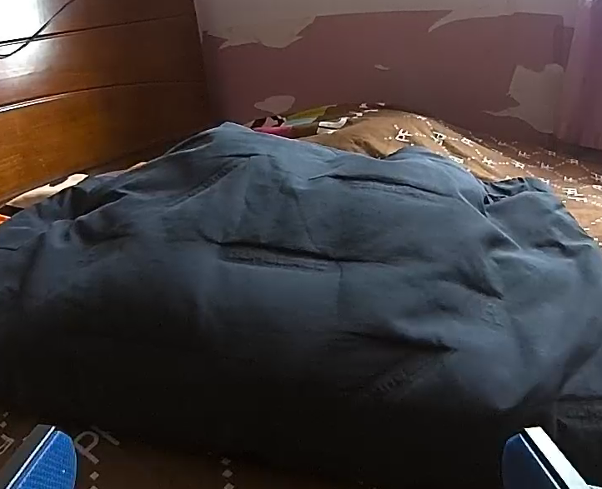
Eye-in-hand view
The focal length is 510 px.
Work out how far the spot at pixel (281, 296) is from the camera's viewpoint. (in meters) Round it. 0.24
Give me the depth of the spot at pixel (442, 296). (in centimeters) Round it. 24
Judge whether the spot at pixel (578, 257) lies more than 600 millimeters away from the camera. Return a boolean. False
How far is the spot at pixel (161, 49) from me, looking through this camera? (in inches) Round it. 48
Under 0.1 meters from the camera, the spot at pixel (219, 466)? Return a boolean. False
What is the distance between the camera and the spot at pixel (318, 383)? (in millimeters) 213
